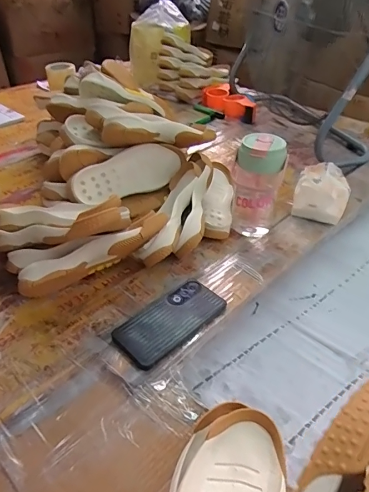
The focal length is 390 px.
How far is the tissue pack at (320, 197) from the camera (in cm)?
79.3
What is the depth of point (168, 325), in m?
0.567
